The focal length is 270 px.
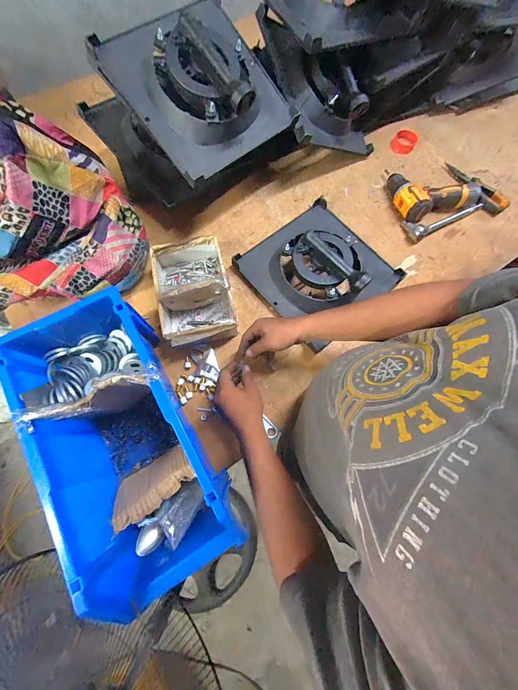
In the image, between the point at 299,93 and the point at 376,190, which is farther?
the point at 376,190

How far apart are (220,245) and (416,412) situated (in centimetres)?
58.5

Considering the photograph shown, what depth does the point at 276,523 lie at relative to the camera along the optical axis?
1.191ft

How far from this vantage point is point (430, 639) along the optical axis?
14.5 cm

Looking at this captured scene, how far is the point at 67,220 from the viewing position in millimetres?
482

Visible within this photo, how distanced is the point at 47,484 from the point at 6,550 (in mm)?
1221

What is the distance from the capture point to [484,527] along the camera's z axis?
14.7cm

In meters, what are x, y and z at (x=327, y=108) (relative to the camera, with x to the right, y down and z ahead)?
(0.164, -0.565, 0.633)

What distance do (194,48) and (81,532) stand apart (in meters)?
0.797

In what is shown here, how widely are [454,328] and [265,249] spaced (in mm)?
479

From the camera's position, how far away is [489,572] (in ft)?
0.454

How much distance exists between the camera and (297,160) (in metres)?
0.762

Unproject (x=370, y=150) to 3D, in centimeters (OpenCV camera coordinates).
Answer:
(32.3, -56.3, 76.8)

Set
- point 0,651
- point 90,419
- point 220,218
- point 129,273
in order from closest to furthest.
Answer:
point 90,419, point 129,273, point 220,218, point 0,651

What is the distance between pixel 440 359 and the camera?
252 millimetres

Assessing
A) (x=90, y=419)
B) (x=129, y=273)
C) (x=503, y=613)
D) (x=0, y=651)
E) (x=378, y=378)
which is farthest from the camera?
(x=0, y=651)

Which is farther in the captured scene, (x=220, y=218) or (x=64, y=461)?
(x=220, y=218)

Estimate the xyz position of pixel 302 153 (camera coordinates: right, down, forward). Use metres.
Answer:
(0.122, -0.544, 0.753)

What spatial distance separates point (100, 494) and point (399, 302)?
0.583 m

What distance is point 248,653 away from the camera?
1070 millimetres

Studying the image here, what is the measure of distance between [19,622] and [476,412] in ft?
5.534

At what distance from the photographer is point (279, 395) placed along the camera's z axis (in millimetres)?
567

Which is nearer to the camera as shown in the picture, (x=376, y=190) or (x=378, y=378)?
(x=378, y=378)
